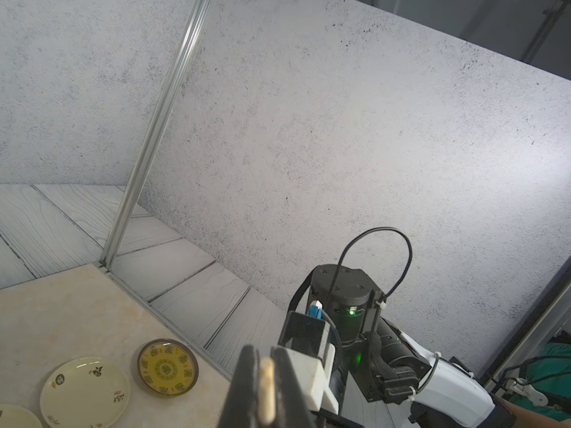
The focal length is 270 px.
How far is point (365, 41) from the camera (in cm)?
64.0
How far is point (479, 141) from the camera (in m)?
0.581
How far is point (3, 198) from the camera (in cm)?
57.3
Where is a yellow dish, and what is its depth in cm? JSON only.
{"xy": [166, 359], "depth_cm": 67.7}
